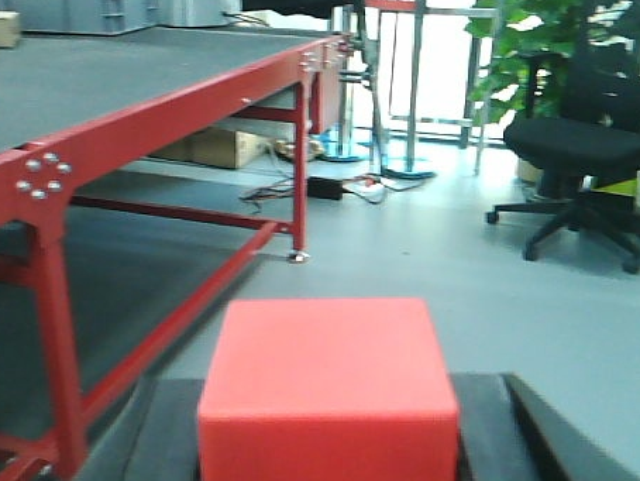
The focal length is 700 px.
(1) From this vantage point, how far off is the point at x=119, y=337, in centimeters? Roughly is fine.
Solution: 206cm.
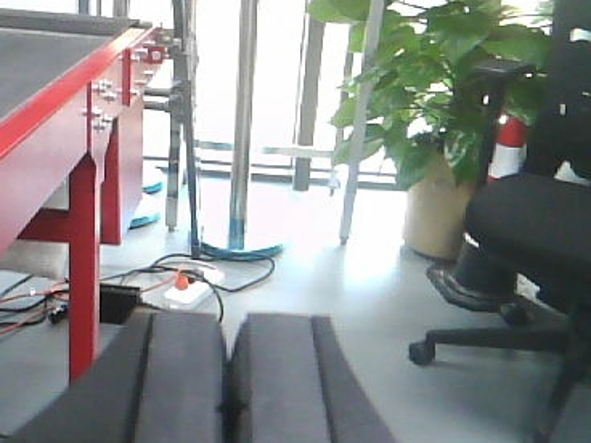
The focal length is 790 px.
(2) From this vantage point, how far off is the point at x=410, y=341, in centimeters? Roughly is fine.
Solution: 201cm.
